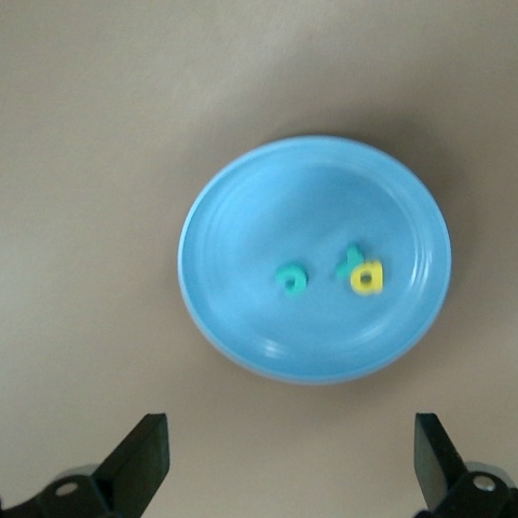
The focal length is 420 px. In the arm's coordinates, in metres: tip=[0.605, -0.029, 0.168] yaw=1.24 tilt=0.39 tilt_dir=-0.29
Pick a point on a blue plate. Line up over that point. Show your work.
Blue plate: pixel (231, 204)
Spot straight below the gripper: (300, 242)
Gap right in the image ≈ -0.047 m
Gap up in the image ≈ 0.032 m
Image right, in the arm's axes = (cos(yaw), sin(yaw)) = (cos(1.24), sin(1.24)) = (0.325, 0.946)
Image up, in the arm's axes = (-sin(yaw), cos(yaw)) = (-0.946, 0.325)
Move = gap right × image right + gap up × image up = -0.047 × (0.325, 0.946) + 0.032 × (-0.946, 0.325) = (-0.046, -0.034) m
Goal = tip + move = (0.605, -0.029) + (-0.046, -0.034) = (0.559, -0.063) m
Length of the move = √((-0.046)² + (-0.034)²) = 0.057 m
Lined up to begin with (within 0.02 m)? 0.057 ≥ 0.02, so no
